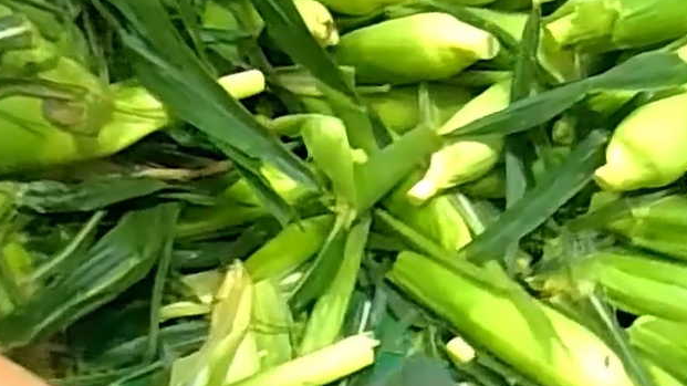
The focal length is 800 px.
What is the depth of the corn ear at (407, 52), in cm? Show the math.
Edge pixels: (335, 54), (497, 41)
Real size: about 14.2 cm
Apparent size = sqrt((497 - 335)^2 + (54 - 41)^2) = 163 px
Distance from the camera = focal length * real size / apparent size = 800 * 14.2 / 163 = 69.7 cm
